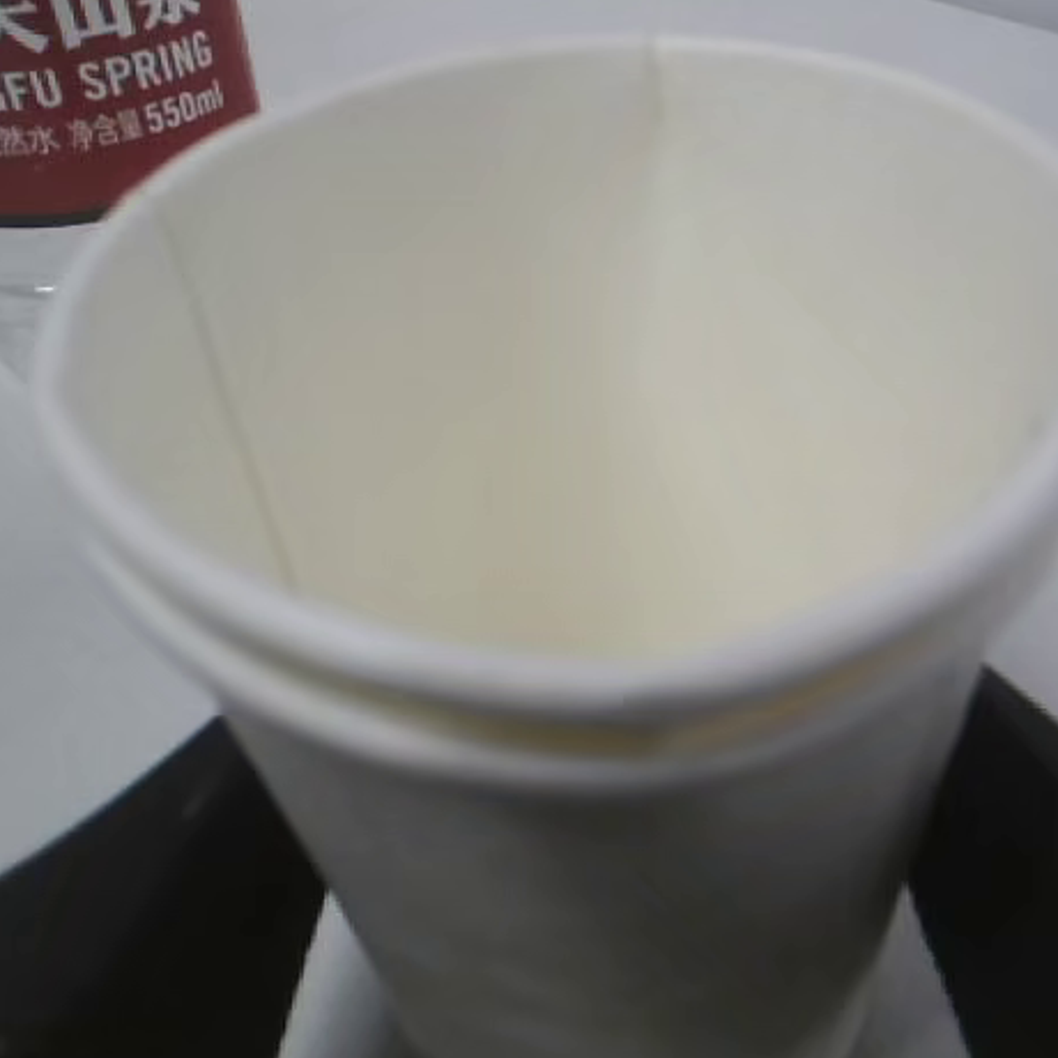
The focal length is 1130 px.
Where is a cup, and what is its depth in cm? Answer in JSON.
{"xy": [589, 428], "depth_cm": 12.6}
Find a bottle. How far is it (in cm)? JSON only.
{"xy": [37, 93], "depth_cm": 17.9}
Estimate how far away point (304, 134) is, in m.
0.092
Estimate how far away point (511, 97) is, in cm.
10.4
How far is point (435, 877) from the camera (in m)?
0.072
